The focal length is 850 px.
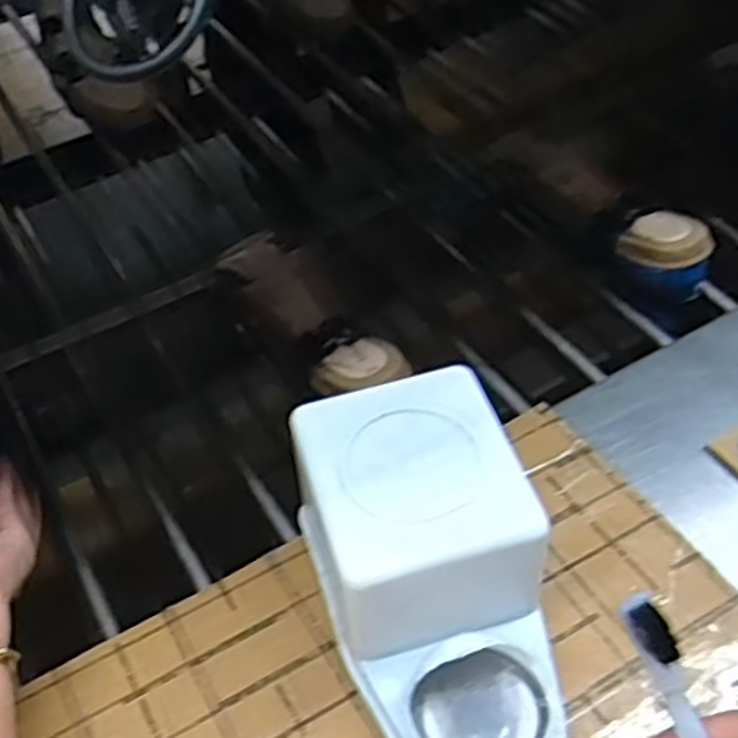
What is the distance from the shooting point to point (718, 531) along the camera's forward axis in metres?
0.487

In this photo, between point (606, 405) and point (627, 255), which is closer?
point (606, 405)

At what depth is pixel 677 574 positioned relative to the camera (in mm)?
460

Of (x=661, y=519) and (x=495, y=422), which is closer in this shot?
(x=495, y=422)

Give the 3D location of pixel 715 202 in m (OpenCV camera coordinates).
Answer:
(0.346, -0.165, 0.889)

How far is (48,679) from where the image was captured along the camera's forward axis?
1.426 feet

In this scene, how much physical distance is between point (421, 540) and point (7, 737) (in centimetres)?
20.2

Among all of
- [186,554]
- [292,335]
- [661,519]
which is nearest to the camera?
[661,519]

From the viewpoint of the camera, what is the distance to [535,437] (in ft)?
1.756

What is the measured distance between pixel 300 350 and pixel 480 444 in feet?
0.804

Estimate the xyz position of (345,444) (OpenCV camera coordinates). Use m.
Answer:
(-0.011, 0.036, 0.402)

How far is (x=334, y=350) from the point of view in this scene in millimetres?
601

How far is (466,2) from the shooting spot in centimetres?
118.6

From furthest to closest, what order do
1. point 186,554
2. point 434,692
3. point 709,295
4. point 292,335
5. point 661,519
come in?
point 709,295 → point 292,335 → point 186,554 → point 661,519 → point 434,692

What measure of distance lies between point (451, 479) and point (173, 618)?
0.183 metres

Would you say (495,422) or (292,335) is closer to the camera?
(495,422)

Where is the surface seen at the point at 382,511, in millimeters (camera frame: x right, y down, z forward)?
(6, 64, 380)

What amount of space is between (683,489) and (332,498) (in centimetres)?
23.9

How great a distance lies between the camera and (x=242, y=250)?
2.326 ft

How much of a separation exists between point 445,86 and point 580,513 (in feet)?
2.063

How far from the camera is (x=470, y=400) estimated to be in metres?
0.419

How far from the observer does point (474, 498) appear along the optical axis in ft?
1.255

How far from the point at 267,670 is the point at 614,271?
0.428 meters
